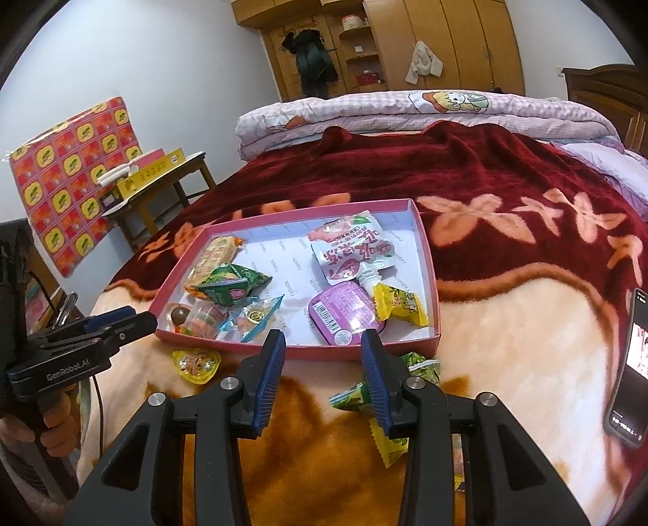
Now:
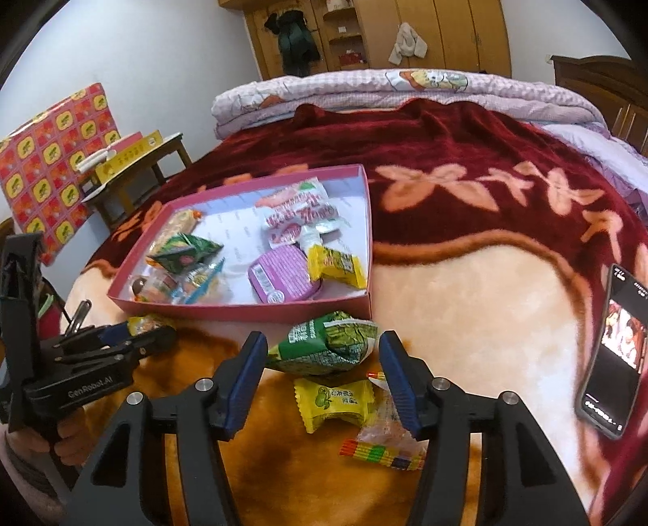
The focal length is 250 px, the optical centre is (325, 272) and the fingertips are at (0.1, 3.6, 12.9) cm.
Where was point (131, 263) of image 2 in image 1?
[168, 290]
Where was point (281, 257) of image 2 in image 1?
[343, 295]
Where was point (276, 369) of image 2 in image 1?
[349, 410]
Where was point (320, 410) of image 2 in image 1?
[397, 446]
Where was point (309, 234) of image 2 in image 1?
[368, 271]
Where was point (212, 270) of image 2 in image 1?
[270, 306]
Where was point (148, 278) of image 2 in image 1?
[191, 308]
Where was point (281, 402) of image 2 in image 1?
[351, 439]
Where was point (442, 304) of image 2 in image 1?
[495, 339]
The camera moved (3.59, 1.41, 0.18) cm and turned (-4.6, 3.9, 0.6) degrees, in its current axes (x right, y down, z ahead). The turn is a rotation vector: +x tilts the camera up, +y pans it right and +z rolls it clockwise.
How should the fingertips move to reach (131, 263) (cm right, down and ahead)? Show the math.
Match in image 1: (168, 290)
Lens distortion: too large to triangulate
Estimated depth ≈ 24.0 cm
Right of the camera ≈ -23.9 cm
Down from the camera ≈ -1.1 cm
From the fingertips = (right, down, depth) - fingertips = (-23.9, -1.1, 24.0) - (0.1, 3.6, 12.9) = (-24.0, -4.7, 11.1) cm
Would closing now pinch that exact spot? no
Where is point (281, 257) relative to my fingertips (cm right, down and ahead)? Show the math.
Match in image 1: (343, 295)
Lens distortion: small
Without the rotation = (343, 295) rotated by (4.6, -3.9, -0.6) degrees = (326, 275)
Parallax in x = 326 - 281 = 45 px
Pixels from centre = 326 - 325 = 1 px
Depth = (focal length × move right - pixels from centre × move ahead) / parallax = (250 × 3.59 - 1 × 0.18) / 45 = (897.5 - 0.18) / 45 = 897.32 / 45 = 19.9 cm
Right of the camera = (x - centre x) × depth / focal length = (281 - 325) × 19.9 / 250 = -3.5 cm
Down from the camera = (y - centre y) × depth / focal length = (257 - 272) × 19.9 / 250 = -1.2 cm
From the fingertips = (right, down, depth) - fingertips = (-3.5, -1.2, 19.9) - (0.1, 3.6, 12.9) = (-3.6, -4.8, 7.0) cm
Would closing now pinch that exact spot? no
